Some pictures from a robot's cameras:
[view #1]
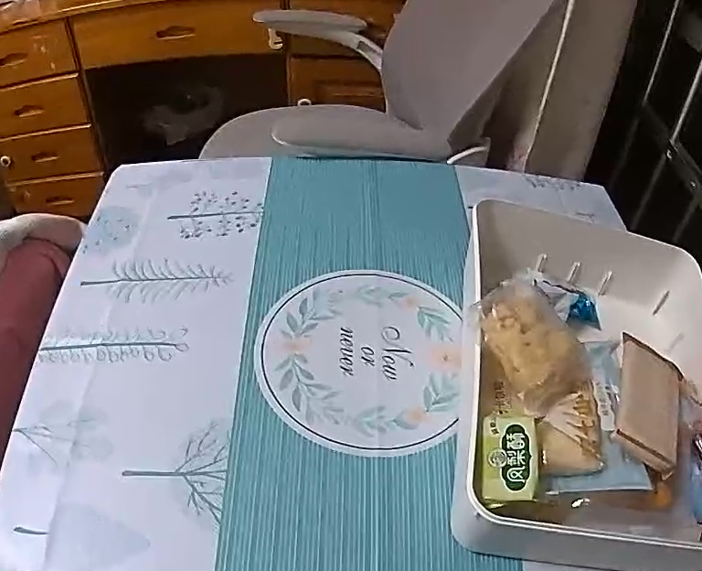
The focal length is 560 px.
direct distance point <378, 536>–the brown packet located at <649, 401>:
0.23 m
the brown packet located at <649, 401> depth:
0.37 m
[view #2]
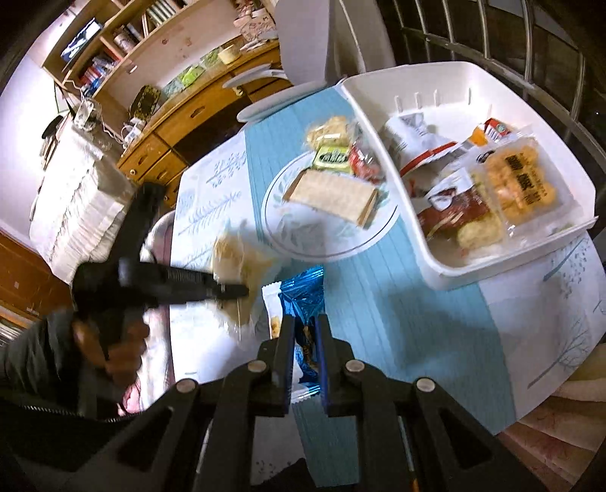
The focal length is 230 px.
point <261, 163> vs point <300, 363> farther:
Point <261, 163>
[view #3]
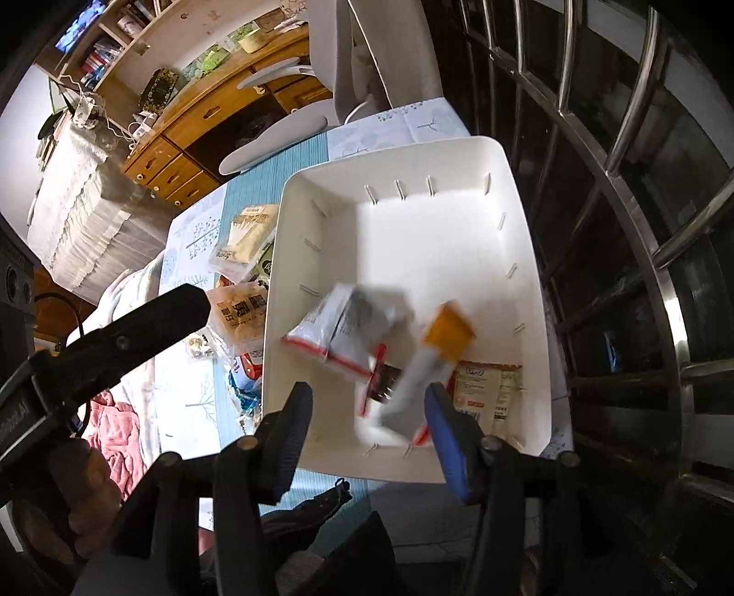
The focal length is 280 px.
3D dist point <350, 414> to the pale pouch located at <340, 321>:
0.11 m
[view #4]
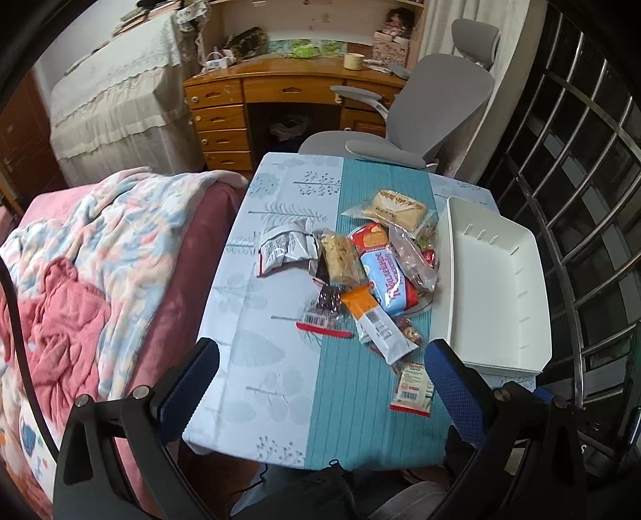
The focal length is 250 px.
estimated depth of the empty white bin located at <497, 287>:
0.43 m
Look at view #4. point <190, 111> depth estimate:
1.10 m
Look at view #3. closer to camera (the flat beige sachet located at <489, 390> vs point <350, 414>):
The flat beige sachet located at <489, 390>
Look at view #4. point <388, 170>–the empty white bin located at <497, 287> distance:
0.39 m
